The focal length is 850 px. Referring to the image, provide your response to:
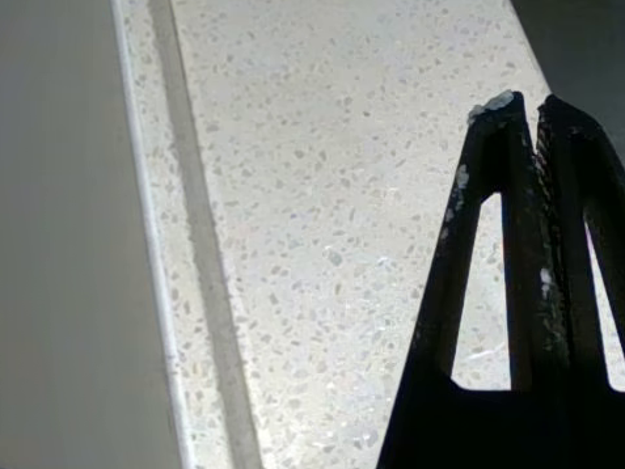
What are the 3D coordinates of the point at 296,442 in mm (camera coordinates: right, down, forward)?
(-4, 72, 310)

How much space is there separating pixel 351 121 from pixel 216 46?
0.070m

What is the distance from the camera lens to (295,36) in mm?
368

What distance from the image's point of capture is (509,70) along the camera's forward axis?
34.6cm

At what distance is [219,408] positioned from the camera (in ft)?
0.922

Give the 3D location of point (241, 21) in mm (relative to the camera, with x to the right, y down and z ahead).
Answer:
(-30, -92, 375)

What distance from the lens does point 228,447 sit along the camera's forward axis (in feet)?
0.911

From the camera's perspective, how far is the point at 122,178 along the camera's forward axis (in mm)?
303

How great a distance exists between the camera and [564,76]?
599 millimetres

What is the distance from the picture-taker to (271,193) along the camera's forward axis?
0.345 metres

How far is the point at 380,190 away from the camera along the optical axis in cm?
33.7

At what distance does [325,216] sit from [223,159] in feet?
0.162

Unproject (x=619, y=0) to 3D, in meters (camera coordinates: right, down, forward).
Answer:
(0.232, -0.178, 0.614)

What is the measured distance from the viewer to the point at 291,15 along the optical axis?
37.2 cm
